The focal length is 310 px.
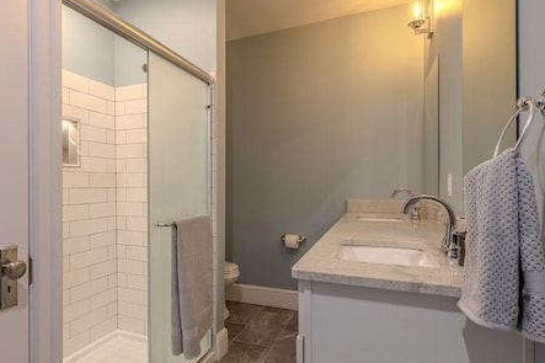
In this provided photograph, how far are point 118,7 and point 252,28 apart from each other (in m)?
1.17

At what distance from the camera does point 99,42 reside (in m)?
2.11

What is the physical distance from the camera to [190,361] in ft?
5.60

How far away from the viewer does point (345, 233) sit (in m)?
1.73

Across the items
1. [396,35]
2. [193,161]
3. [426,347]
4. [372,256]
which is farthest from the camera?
[396,35]

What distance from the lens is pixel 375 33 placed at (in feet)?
8.88

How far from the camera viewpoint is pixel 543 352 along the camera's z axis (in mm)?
781

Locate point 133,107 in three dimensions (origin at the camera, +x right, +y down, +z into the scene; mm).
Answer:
(-1063, -557, 2208)

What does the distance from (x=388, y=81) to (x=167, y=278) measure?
228 cm

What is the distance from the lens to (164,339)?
1557 millimetres

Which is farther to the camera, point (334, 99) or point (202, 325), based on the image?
point (334, 99)

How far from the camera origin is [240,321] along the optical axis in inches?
98.5

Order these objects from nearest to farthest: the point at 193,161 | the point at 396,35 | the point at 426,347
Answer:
1. the point at 426,347
2. the point at 193,161
3. the point at 396,35

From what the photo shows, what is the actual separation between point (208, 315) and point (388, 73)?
2.31 m

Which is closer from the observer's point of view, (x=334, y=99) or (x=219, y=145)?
(x=219, y=145)

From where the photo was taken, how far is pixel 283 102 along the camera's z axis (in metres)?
2.92

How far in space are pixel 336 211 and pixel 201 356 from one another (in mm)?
1604

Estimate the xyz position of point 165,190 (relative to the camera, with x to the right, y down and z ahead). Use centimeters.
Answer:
(-60, 5, 161)

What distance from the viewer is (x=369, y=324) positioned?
99 cm

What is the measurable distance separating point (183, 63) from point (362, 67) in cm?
164

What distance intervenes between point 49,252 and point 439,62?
2143 millimetres

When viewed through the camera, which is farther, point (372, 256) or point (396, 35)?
point (396, 35)

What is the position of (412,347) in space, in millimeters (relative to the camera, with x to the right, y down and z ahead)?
(405, 494, 960)
